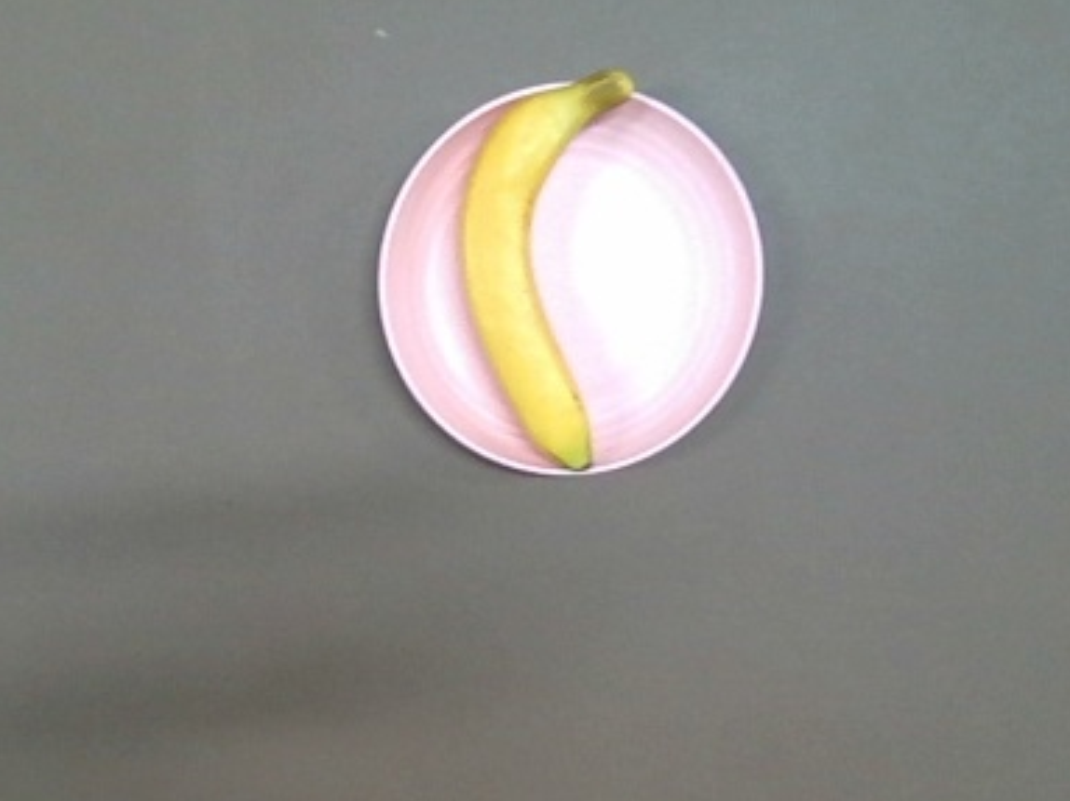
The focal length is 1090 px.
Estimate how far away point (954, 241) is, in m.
0.56
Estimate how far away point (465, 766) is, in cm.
63.9
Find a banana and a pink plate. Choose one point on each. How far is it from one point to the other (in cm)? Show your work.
Banana: at (540, 124), depth ≈ 51.9 cm
Pink plate: at (646, 235), depth ≈ 55.9 cm
Offset across the image ≈ 7.2 cm
Depth offset = 55.9 - 51.9 = 4.0 cm
Total distance = sqrt(offset across the image^2 + depth offset^2) = sqrt(7.2^2 + 4.0^2) = 8.2 cm
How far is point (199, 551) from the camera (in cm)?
61.4
